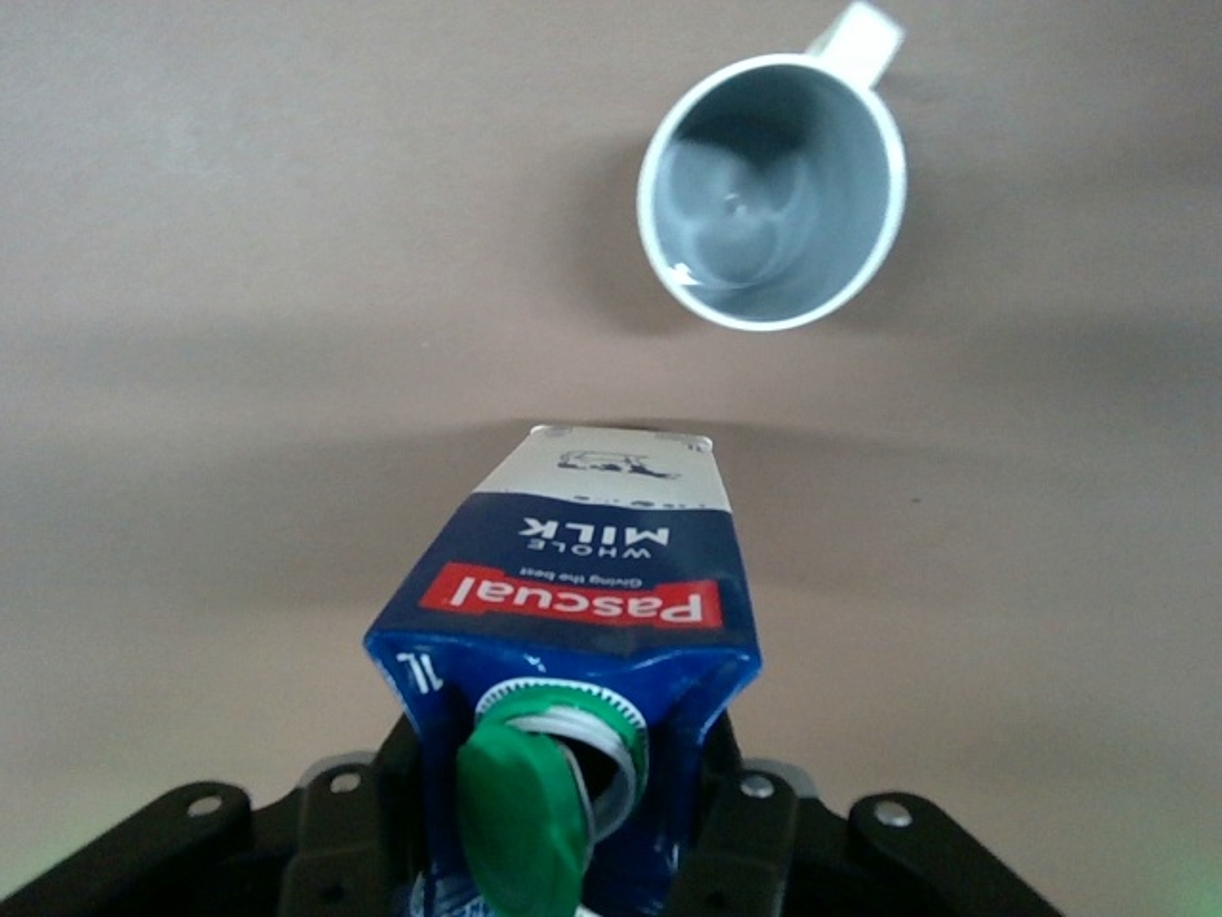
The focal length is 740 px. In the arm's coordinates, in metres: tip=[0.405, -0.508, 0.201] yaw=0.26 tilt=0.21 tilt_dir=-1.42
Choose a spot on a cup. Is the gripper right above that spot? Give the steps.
Cup: at (774, 188)
Where the gripper would land: (604, 472)
Error right in the picture ≈ 0.077 m
Error up in the picture ≈ 0.129 m
Picture right, in the arm's axes = (cos(yaw), sin(yaw)) = (cos(0.26), sin(0.26)) = (0.966, 0.257)
Picture up, in the arm's axes = (-sin(yaw), cos(yaw)) = (-0.257, 0.966)
Move = error right × picture right + error up × picture up = 0.077 × (0.966, 0.257) + 0.129 × (-0.257, 0.966) = (0.041, 0.144) m
Target = tip + move = (0.405, -0.508) + (0.041, 0.144) = (0.446, -0.364) m
Length of the move = √(0.041² + 0.144²) = 0.150 m
Lined up (within 0.02 m)? 0.150 ≥ 0.02, so no
